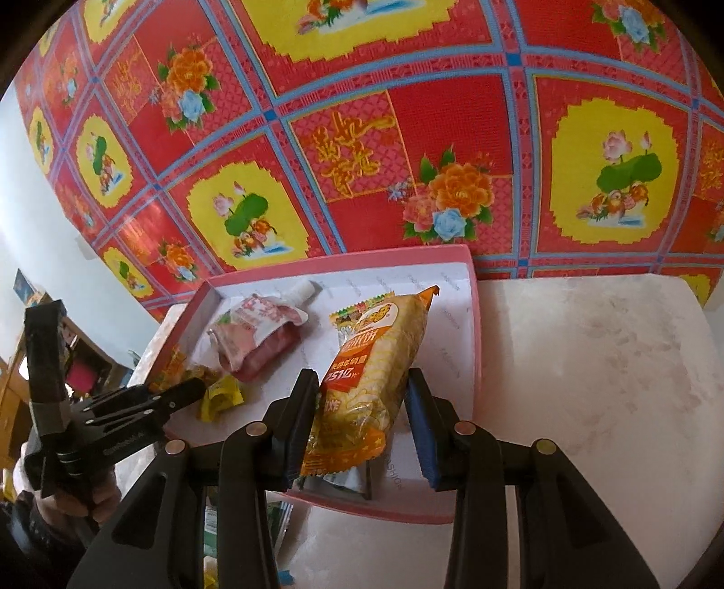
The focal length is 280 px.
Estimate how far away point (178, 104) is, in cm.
13.3
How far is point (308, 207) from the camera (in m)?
0.197
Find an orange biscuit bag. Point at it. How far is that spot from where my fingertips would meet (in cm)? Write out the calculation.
Where the fingertips would meet: at (364, 380), depth ≈ 12.9 cm
Orange biscuit bag: at (380, 363), depth ≈ 10.8 cm
Ahead = object depth − fingertip depth = 10.8 − 12.9 = -2.1 cm
Right of the fingertips ≈ 0.6 cm
Down from the fingertips ≈ -1.3 cm
Total distance = √(ahead² + right² + down²) = √((-2.1)² + 0.6² + (-1.3)²) = 2.5 cm
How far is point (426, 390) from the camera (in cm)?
9.9
